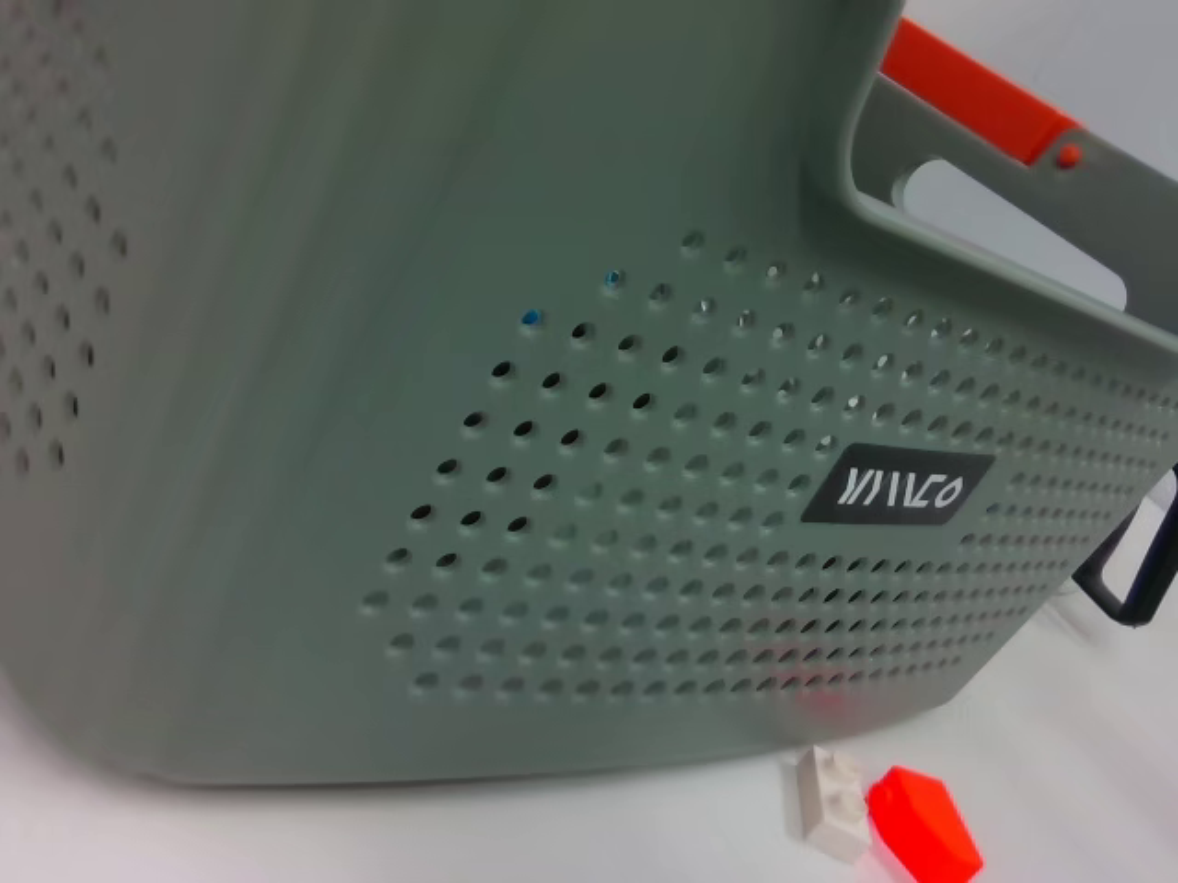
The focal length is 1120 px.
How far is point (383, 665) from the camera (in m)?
0.211
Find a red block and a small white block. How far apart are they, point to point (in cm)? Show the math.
Red block: at (923, 828), depth ~ 32.0 cm
Small white block: at (836, 828), depth ~ 30.6 cm
Offset in the image plane ~ 2.8 cm
Depth offset = 32.0 - 30.6 = 1.4 cm
Straight-line distance = sqrt(offset in the image plane**2 + depth offset**2) = sqrt(2.8**2 + 1.4**2) = 3.1 cm
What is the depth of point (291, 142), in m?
0.149
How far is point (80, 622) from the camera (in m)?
0.196
